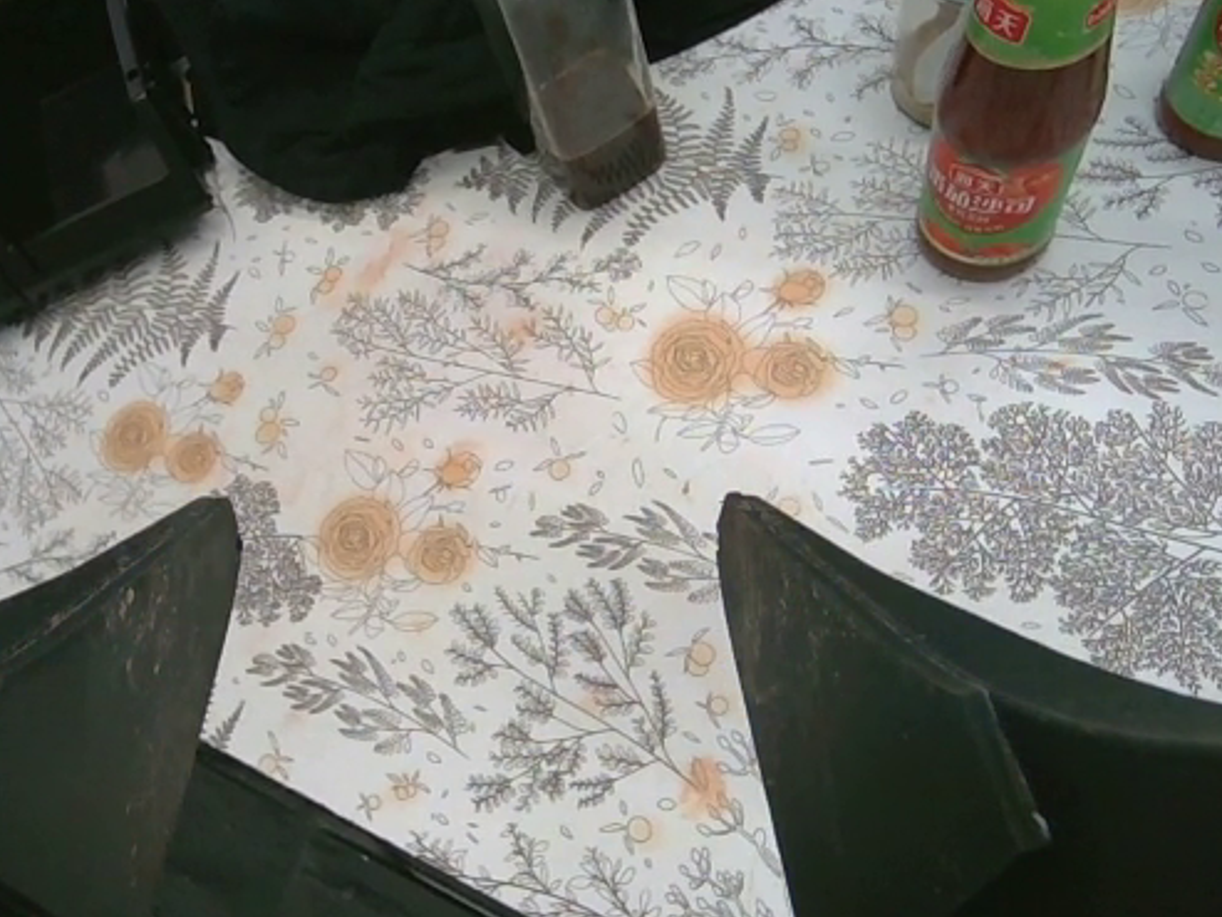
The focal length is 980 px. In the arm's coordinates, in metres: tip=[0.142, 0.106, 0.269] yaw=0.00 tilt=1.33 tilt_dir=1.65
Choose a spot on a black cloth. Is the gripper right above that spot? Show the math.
Black cloth: pixel (325, 28)
Going straight down, the gripper lands at: (690, 721)
Error right in the picture ≈ -0.152 m
Error up in the picture ≈ 0.346 m
Picture right, in the arm's axes = (cos(yaw), sin(yaw)) = (cos(0.00), sin(0.00)) = (1.000, 0.000)
Picture up, in the arm's axes = (-sin(yaw), cos(yaw)) = (0.000, 1.000)
Move = error right · picture right + error up · picture up = -0.152 · (1.000, 0.000) + 0.346 · (0.000, 1.000) = (-0.152, 0.346) m
Target = tip + move = (0.142, 0.106) + (-0.152, 0.346) = (-0.010, 0.452) m
Distance to move = √((-0.152)² + 0.346²) = 0.378 m
Lined up (within 0.02 m)? 0.378 ≥ 0.02, so no
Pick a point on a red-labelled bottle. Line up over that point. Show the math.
Red-labelled bottle: pixel (1218, 97)
Going straight down, the gripper lands at: (690, 721)
Error right in the picture ≈ 0.224 m
Error up in the picture ≈ 0.215 m
Picture right, in the arm's axes = (cos(yaw), sin(yaw)) = (cos(0.00), sin(0.00)) = (1.000, 0.000)
Picture up, in the arm's axes = (-sin(yaw), cos(yaw)) = (0.000, 1.000)
Move = error right · picture right + error up · picture up = 0.224 · (1.000, 0.000) + 0.215 · (0.000, 1.000) = (0.224, 0.215) m
Target = tip + move = (0.142, 0.106) + (0.224, 0.215) = (0.366, 0.321) m
Distance to move = √(0.224² + 0.215²) = 0.310 m
Lined up before moving (within 0.02 m)? 0.310 ≥ 0.02, so no
